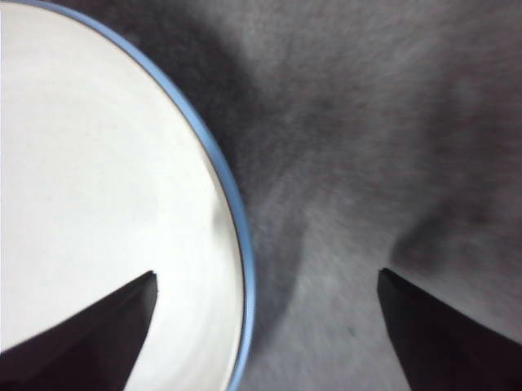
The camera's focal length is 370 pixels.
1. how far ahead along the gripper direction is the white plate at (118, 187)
41 mm
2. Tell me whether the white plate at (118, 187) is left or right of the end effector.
left
